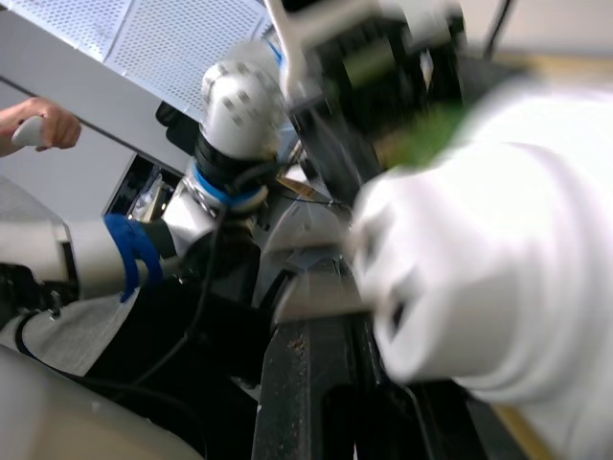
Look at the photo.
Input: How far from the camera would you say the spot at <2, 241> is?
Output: ~0.241 meters
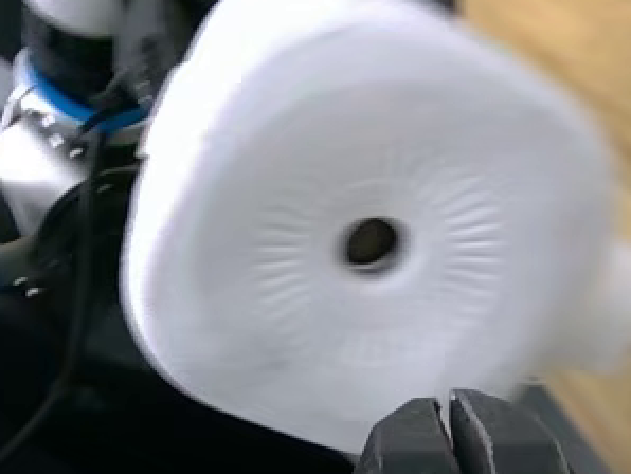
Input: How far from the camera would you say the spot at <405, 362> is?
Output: ~0.123 meters
